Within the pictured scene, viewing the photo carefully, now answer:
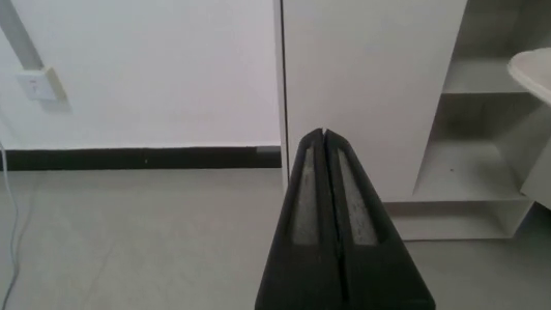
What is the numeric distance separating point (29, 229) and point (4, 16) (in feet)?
1.460

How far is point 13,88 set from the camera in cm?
76.6

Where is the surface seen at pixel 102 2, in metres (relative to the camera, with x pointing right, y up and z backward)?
(-0.331, 0.291, -0.655)

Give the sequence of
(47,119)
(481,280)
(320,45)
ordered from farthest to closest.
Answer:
(47,119) > (481,280) > (320,45)

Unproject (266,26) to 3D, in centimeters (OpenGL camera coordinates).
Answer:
(-1.8, 25.2, -66.0)

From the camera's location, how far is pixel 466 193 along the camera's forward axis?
62.7cm

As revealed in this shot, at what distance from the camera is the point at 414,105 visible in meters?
0.486

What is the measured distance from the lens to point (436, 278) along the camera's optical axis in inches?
25.47

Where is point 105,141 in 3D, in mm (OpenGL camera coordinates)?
(-416, 33, -841)

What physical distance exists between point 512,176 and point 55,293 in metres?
0.925

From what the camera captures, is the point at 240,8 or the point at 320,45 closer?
the point at 320,45

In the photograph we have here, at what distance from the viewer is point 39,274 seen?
0.694 meters

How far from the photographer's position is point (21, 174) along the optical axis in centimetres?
88.9

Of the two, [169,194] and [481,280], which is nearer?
[481,280]

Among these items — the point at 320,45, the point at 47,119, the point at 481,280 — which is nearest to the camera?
the point at 320,45

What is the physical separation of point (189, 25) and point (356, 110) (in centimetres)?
39.1

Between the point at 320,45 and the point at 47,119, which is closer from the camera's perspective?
the point at 320,45

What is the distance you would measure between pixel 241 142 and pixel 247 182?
0.327 feet

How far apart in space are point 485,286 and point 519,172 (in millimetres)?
233

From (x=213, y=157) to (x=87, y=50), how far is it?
350 millimetres

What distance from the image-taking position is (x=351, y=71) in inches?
17.99

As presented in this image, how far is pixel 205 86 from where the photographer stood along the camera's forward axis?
0.748 metres

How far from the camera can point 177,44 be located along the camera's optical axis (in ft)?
2.282
